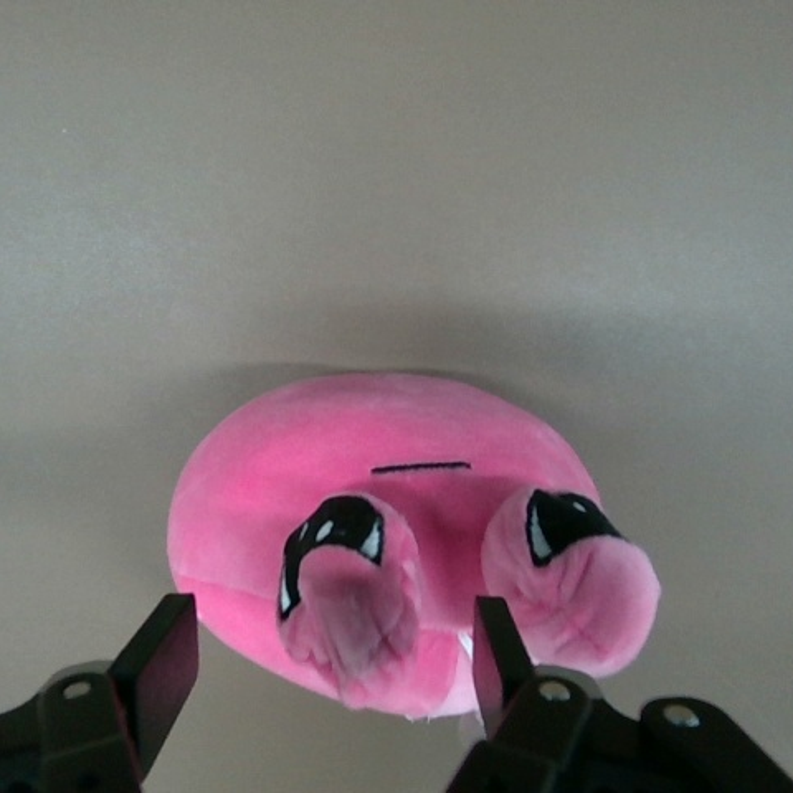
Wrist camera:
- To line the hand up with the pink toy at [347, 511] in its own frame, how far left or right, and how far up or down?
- 0.3 centimetres to the right, 2.8 centimetres up
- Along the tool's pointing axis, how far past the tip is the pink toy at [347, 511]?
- approx. 3.0 centimetres
